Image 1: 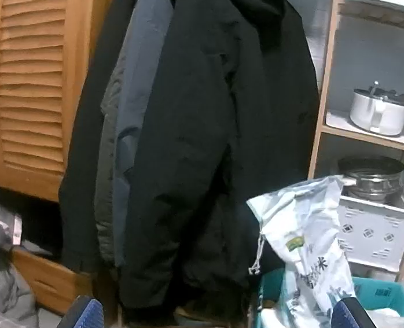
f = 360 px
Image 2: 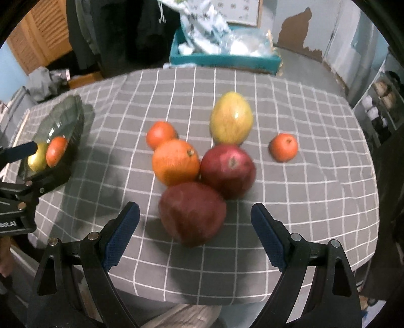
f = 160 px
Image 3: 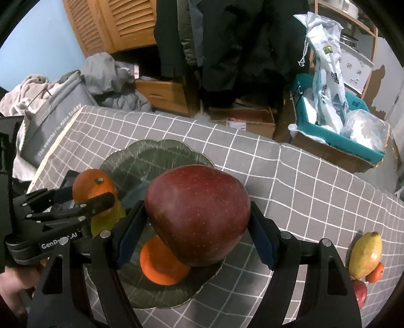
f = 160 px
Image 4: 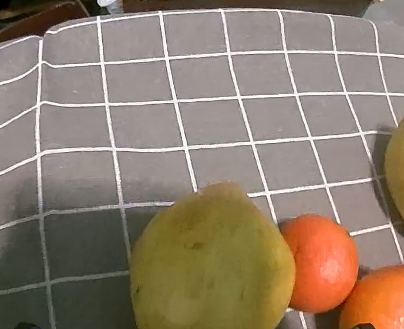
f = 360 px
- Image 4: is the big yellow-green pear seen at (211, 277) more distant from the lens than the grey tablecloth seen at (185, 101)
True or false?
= False
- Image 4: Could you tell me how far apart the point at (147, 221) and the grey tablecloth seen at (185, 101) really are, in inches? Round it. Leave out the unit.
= 3
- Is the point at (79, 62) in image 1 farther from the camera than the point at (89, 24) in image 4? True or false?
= True
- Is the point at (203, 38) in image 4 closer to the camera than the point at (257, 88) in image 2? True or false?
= True
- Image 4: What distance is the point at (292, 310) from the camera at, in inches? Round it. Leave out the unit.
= 7
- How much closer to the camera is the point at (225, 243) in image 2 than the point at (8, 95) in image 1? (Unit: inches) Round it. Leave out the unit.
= 26
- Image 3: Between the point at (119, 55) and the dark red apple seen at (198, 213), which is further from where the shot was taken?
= point at (119, 55)
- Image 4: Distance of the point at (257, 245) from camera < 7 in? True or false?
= True
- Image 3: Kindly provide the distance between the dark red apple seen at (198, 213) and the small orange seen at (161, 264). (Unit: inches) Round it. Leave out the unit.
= 4
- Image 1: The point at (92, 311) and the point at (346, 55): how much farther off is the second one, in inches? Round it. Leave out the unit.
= 35
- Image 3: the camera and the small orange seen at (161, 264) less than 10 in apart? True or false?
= True
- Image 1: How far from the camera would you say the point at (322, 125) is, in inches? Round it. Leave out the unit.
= 31
